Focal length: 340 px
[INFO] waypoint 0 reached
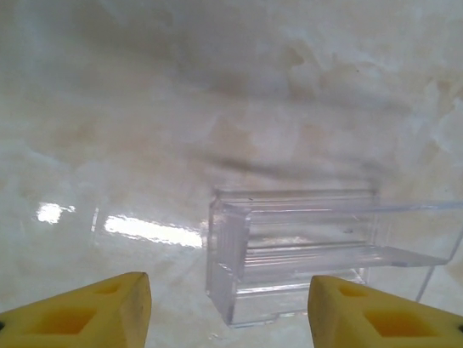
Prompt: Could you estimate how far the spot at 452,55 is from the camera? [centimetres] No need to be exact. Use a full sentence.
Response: The spot at 452,55 sits 19 centimeters from the camera.

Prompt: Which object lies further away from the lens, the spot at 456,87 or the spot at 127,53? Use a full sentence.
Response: Of the two, the spot at 456,87 and the spot at 127,53, the farther is the spot at 456,87.

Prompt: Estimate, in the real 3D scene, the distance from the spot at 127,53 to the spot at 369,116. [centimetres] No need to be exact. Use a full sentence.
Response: The estimated distance from the spot at 369,116 to the spot at 127,53 is 13 centimeters.

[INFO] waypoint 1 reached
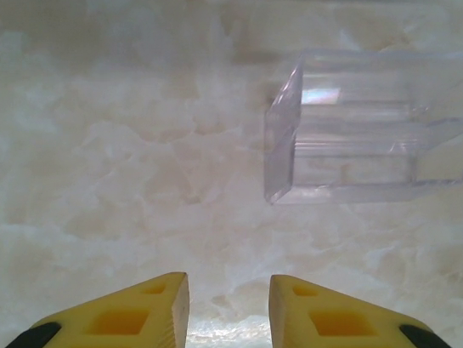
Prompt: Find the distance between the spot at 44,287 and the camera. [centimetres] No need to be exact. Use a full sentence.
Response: Relative to the camera, the spot at 44,287 sits at a depth of 21 centimeters.

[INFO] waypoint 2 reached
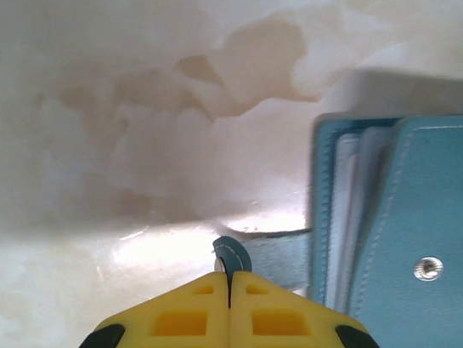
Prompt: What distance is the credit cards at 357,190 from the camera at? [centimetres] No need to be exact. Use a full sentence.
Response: In camera coordinates, the credit cards at 357,190 have a depth of 11 centimeters.

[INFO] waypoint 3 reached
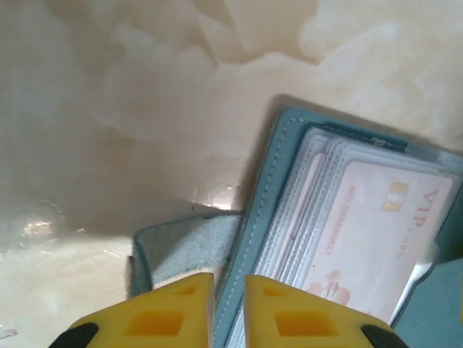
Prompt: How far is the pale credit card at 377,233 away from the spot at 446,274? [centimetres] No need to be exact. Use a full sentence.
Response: The vector from the pale credit card at 377,233 to the spot at 446,274 has a length of 7 centimeters.

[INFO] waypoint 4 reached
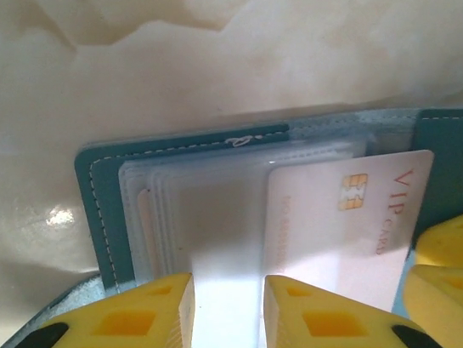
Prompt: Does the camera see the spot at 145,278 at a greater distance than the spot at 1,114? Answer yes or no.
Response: yes

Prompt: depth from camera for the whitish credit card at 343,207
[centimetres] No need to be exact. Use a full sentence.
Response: The estimated depth of the whitish credit card at 343,207 from the camera is 10 centimeters.

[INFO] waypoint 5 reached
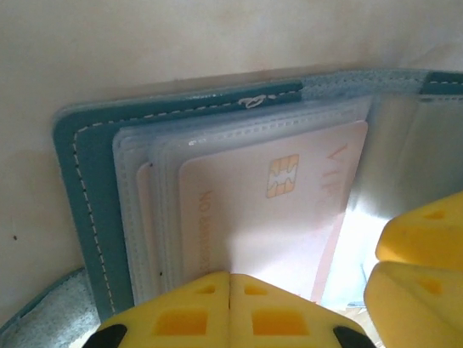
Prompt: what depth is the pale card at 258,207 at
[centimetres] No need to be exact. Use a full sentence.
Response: In camera coordinates, the pale card at 258,207 has a depth of 9 centimeters.

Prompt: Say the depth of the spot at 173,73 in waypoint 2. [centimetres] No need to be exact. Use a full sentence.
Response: Measured from the camera, the spot at 173,73 in waypoint 2 is 10 centimeters away.

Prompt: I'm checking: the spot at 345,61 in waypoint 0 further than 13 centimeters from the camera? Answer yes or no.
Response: yes

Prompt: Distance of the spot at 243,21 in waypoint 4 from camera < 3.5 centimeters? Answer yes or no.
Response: no

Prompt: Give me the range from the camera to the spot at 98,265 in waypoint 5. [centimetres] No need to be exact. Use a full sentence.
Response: In camera coordinates, the spot at 98,265 in waypoint 5 has a depth of 8 centimeters.

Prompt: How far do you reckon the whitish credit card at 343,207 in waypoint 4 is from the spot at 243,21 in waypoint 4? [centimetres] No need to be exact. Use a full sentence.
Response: From the whitish credit card at 343,207 in waypoint 4 to the spot at 243,21 in waypoint 4 it is 6 centimeters.

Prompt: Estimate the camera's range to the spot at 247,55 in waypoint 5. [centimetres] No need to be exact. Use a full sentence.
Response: By my estimate, the spot at 247,55 in waypoint 5 is 8 centimeters from the camera.

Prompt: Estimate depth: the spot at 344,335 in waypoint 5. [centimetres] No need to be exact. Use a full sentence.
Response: Along the camera's viewing axis, the spot at 344,335 in waypoint 5 is 6 centimeters out.

